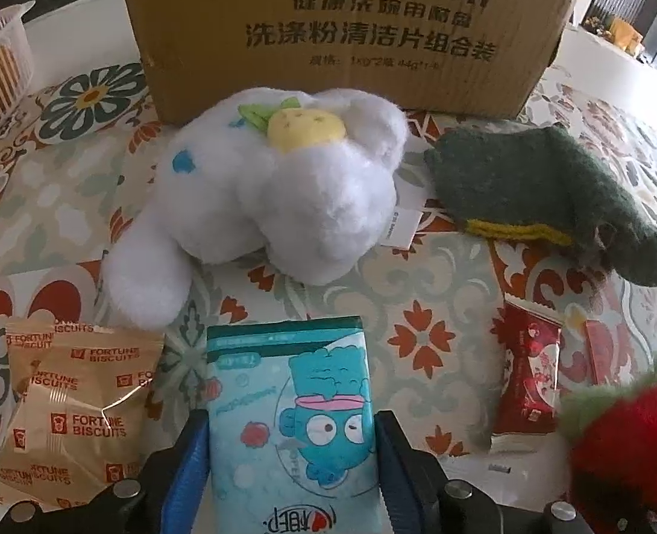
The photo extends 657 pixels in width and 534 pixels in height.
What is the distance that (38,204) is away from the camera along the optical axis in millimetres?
163

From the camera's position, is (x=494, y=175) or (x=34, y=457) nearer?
(x=34, y=457)

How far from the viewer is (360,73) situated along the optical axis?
18.0cm

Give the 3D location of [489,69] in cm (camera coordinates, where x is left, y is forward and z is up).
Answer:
(-9.6, 18.2, 11.9)

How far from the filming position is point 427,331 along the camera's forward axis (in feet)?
0.485

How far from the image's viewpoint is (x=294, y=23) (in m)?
0.146

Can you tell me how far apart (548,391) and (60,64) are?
0.432 metres

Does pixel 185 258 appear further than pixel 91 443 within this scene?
Yes

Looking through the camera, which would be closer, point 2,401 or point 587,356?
point 2,401

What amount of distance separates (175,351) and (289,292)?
0.171ft

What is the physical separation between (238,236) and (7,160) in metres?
0.213

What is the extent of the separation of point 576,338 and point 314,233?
144 mm

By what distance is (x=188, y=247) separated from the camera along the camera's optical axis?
0.409ft

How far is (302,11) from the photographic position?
14.1 cm

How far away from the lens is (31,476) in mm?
80

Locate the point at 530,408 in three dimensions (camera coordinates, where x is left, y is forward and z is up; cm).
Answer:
(-7.8, 11.8, -5.0)

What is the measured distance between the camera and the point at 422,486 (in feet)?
0.239
